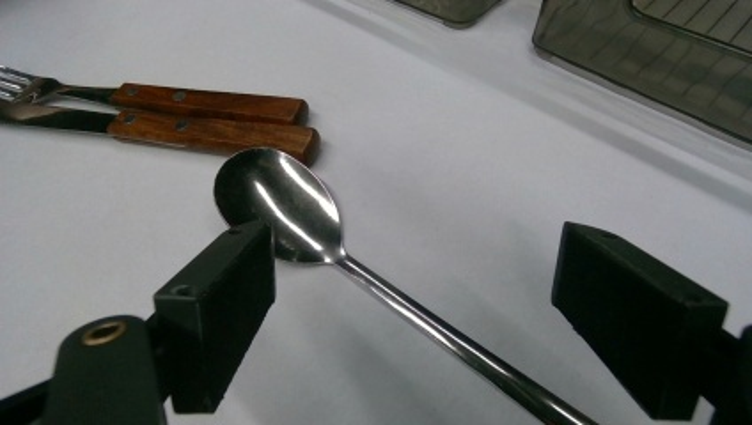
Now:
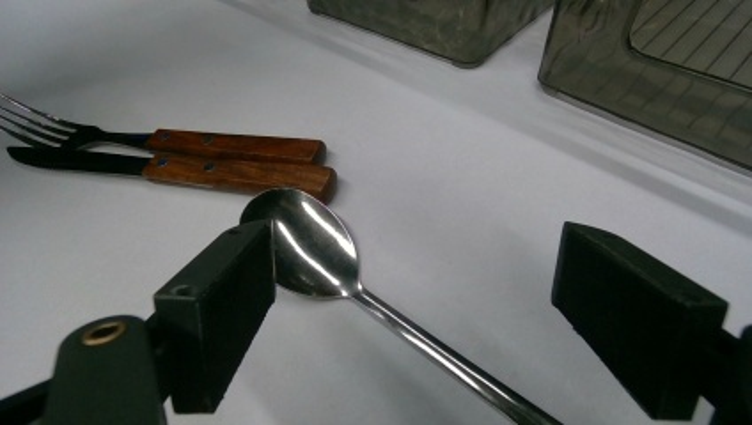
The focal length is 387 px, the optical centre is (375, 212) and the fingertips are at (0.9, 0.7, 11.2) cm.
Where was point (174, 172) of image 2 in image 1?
[143, 130]
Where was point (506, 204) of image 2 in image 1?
[497, 171]
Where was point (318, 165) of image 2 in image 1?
[299, 125]
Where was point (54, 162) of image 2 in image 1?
[6, 117]
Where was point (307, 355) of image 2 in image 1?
[286, 324]
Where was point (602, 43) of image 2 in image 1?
[602, 2]
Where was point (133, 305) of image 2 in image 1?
[102, 271]
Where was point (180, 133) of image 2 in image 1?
[148, 88]
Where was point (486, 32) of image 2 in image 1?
out of view
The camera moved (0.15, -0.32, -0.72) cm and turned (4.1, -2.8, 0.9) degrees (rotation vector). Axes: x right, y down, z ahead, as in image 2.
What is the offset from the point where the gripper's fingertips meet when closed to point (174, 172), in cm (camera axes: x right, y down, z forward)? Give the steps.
Match in image 1: (143, 130)
Lens distortion: small
Corrected for the turn = (143, 130) rotated by (-4.1, 2.8, -0.9) degrees = (170, 164)
Disparity in y = 164 - 172 = -8 px, too small to triangulate
Depth: about 18.1 cm
Right of the camera = (x - centre x) * depth / focal length = (174 - 375) * 18.1 / 387 = -9.4 cm
Down from the camera = (y - centre y) * depth / focal length = (172 - 212) * 18.1 / 387 = -1.9 cm
Offset = (right, down, depth) - fingertips = (-9.4, -1.9, 18.1) - (0.9, 0.7, 11.2) = (-10.3, -2.6, 6.9) cm
If I closed now, would that point be between the fingertips? no
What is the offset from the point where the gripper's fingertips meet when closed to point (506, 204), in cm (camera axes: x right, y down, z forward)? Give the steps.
Match in image 1: (497, 171)
Lens distortion: small
Corrected for the turn = (497, 171) rotated by (-4.1, 2.8, -0.9) degrees = (517, 196)
Disparity in x = 517 - 506 = 11 px
Pixels from centre = 517 - 375 = 142 px
Depth = (focal length * move right - pixels from centre * move ahead) / disparity = (387 * 0.15 - 142 * (-0.72)) / 11 = (58.05 - (-102.24)) / 11 = 160.29 / 11 = 14.6 cm
Right of the camera = (x - centre x) * depth / focal length = (506 - 375) * 14.6 / 387 = 4.9 cm
Down from the camera = (y - centre y) * depth / focal length = (204 - 212) * 14.6 / 387 = -0.3 cm
Offset = (right, down, depth) - fingertips = (4.9, -0.3, 14.6) - (0.9, 0.7, 11.2) = (4.0, -1.0, 3.4) cm
If I closed now, would that point be between the fingertips? no
